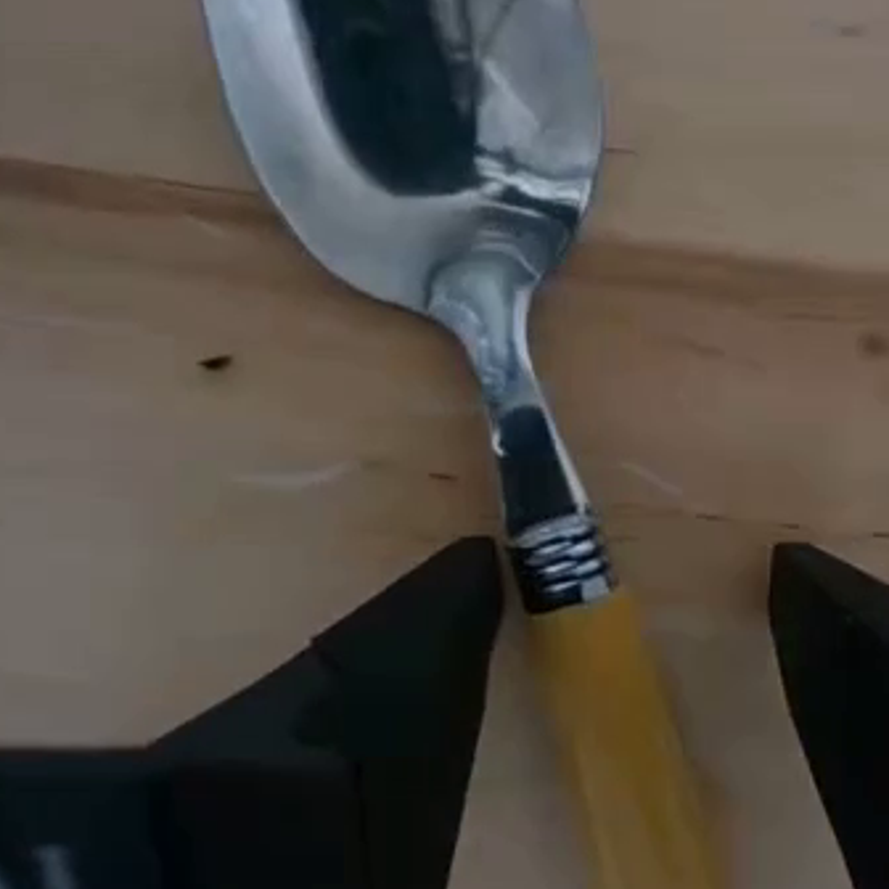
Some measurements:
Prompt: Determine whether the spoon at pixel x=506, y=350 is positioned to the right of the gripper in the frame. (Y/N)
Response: N.

